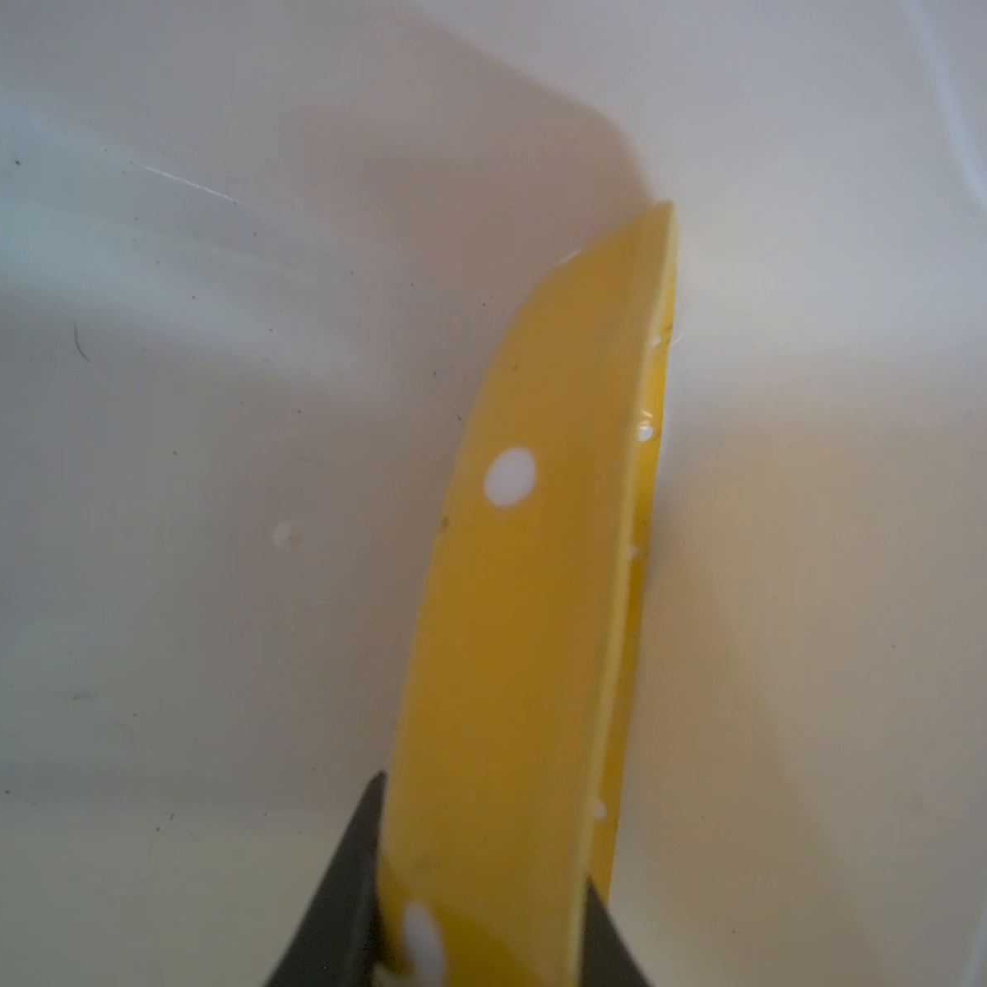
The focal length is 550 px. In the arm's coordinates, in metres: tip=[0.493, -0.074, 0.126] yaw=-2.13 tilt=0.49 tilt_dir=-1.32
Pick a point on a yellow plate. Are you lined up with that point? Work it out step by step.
Yellow plate: at (502, 796)
Where the gripper would land: (347, 608)
Offset right in the picture ≈ -0.006 m (measured parallel to the ground, though from here the point appears right of the landing spot)
Offset up in the picture ≈ 0.023 m (measured parallel to the ground, though from here the point appears below the landing spot)
Picture right, in the arm's axes = (cos(yaw), sin(yaw)) = (cos(-2.13), sin(-2.13)) = (-0.531, -0.848)
Picture up, in the arm's axes = (-sin(yaw), cos(yaw)) = (0.848, -0.531)
Move = offset right × picture right + offset up × picture up = -0.006 × (-0.531, -0.848) + 0.023 × (0.848, -0.531) = (0.023, -0.007) m
Goal = tip + move = (0.493, -0.074) + (0.023, -0.007) = (0.516, -0.081) m
Distance to move = √(0.023² + (-0.007)²) = 0.024 m
Lined up (within 0.02 m)? 0.024 ≥ 0.02, so no
